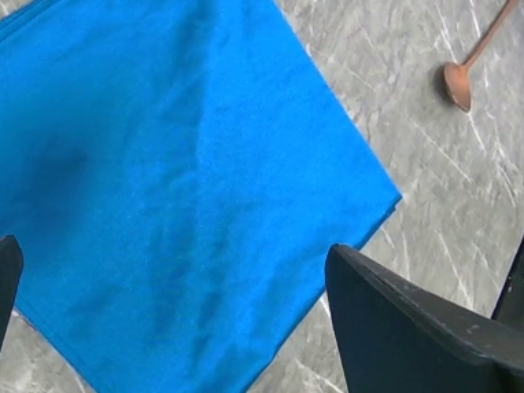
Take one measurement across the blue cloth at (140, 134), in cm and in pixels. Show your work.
Real size ~ 24.7 cm
Endpoints: (23, 7), (305, 313)
Size in the image = sqrt((305 - 23)**2 + (313 - 7)**2) = 416 px
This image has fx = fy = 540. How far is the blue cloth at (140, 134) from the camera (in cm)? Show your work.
Depth = focal length * real size / size in the image = 540 * 24.7 / 416 = 32.1 cm
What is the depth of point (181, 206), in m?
0.31
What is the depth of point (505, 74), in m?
0.48
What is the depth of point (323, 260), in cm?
35.7
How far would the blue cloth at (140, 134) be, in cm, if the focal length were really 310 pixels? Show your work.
Depth = focal length * real size / size in the image = 310 * 24.7 / 416 = 18.4 cm
